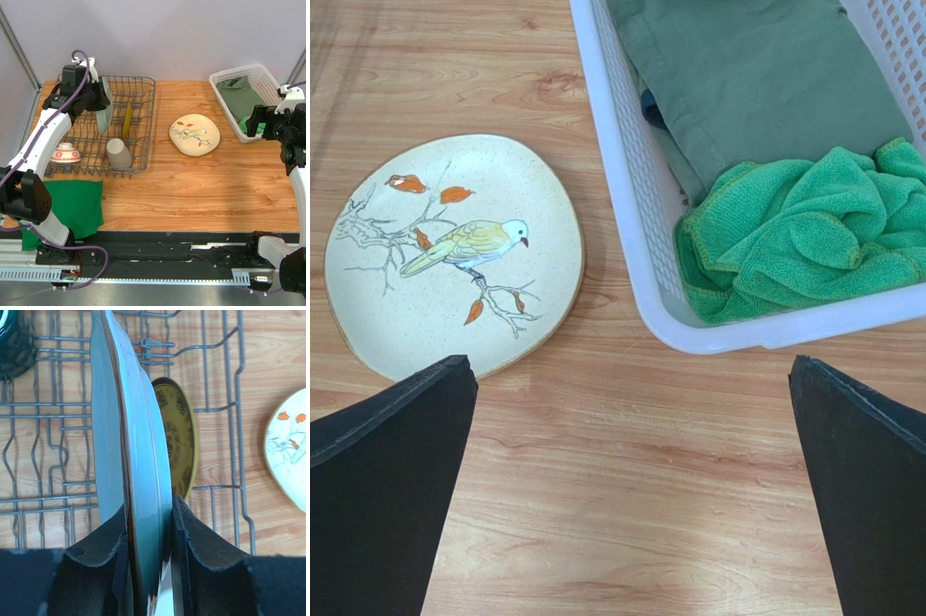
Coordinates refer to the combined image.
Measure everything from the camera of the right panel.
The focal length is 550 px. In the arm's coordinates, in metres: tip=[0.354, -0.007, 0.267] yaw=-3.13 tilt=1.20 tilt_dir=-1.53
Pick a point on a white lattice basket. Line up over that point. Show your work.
White lattice basket: at (866, 315)
Where the gripper would land: (661, 442)
Offset right in the picture ≈ 0.112 m
Offset up in the picture ≈ 0.056 m
Picture right, in the arm's axes = (cos(yaw), sin(yaw)) = (cos(-3.13), sin(-3.13)) = (-1.000, -0.012)
Picture up, in the arm's axes = (-sin(yaw), cos(yaw)) = (0.012, -1.000)
Move = offset right × picture right + offset up × picture up = 0.112 × (-1.000, -0.012) + 0.056 × (0.012, -1.000) = (-0.111, -0.057) m
New position = tip + move = (0.354, -0.007) + (-0.111, -0.057) = (0.243, -0.064) m
Length of the move = √((-0.111)² + (-0.057)²) = 0.125 m
Lined up to begin with (within 0.02 m)? 0.125 ≥ 0.02, so no
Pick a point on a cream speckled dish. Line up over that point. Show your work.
Cream speckled dish: at (456, 254)
Where the gripper would land: (661, 442)
Offset right in the picture ≈ -0.156 m
Offset up in the picture ≈ 0.142 m
Picture right, in the arm's axes = (cos(yaw), sin(yaw)) = (cos(-3.13), sin(-3.13)) = (-1.000, -0.012)
Picture up, in the arm's axes = (-sin(yaw), cos(yaw)) = (0.012, -1.000)
Move = offset right × picture right + offset up × picture up = -0.156 × (-1.000, -0.012) + 0.142 × (0.012, -1.000) = (0.158, -0.140) m
New position = tip + move = (0.354, -0.007) + (0.158, -0.140) = (0.512, -0.147) m
Length of the move = √(0.158² + (-0.140)²) = 0.211 m
Lined up to begin with (within 0.02 m)? 0.211 ≥ 0.02, so no
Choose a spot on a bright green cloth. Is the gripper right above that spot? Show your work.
Bright green cloth: at (833, 232)
Where the gripper would land: (661, 442)
Offset right in the picture ≈ 0.103 m
Offset up in the picture ≈ 0.109 m
Picture right, in the arm's axes = (cos(yaw), sin(yaw)) = (cos(-3.13), sin(-3.13)) = (-1.000, -0.012)
Picture up, in the arm's axes = (-sin(yaw), cos(yaw)) = (0.012, -1.000)
Move = offset right × picture right + offset up × picture up = 0.103 × (-1.000, -0.012) + 0.109 × (0.012, -1.000) = (-0.102, -0.110) m
New position = tip + move = (0.354, -0.007) + (-0.102, -0.110) = (0.252, -0.117) m
Length of the move = √((-0.102)² + (-0.110)²) = 0.150 m
Lined up (within 0.02 m)? 0.150 ≥ 0.02, so no
